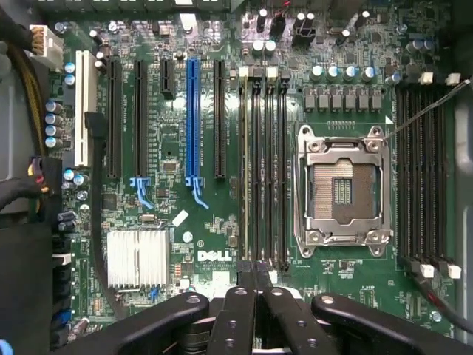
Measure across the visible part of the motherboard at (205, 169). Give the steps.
Actual span ≈ 30.4 cm
Endpoints: (65, 170), (452, 168)
Span in the image = sqrt((452 - 65)^2 + (170 - 168)^2) = 387 px
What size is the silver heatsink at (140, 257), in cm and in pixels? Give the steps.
Actual span ≈ 4.5 cm
Endpoints: (107, 259), (167, 257)
Span in the image = sqrt((167 - 107)^2 + (259 - 257)^2) = 60 px
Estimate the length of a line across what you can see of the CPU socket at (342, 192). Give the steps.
Actual span ≈ 8.3 cm
Endpoints: (342, 137), (342, 245)
Span in the image = 245 - 137 = 108 px
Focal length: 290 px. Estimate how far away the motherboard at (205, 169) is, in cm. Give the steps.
Depth = focal length * actual span / span in the image = 290 * 30.4 / 387 = 22.8 cm
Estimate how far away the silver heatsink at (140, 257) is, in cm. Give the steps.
Depth = focal length * actual span / span in the image = 290 * 4.5 / 60 = 21.8 cm
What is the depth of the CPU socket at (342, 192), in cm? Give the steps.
Depth = focal length * actual span / span in the image = 290 * 8.3 / 108 = 22.3 cm
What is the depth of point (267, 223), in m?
0.225
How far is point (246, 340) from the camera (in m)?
0.075
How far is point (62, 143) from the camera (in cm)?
22.7
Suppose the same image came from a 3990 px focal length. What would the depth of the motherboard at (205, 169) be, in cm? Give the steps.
Depth = focal length * actual span / span in the image = 3990 * 30.4 / 387 = 313.4 cm
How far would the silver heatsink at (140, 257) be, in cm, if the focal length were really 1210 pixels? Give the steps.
Depth = focal length * actual span / span in the image = 1210 * 4.5 / 60 = 90.8 cm
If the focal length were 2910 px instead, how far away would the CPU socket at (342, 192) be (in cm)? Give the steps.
Depth = focal length * actual span / span in the image = 2910 * 8.3 / 108 = 223.6 cm
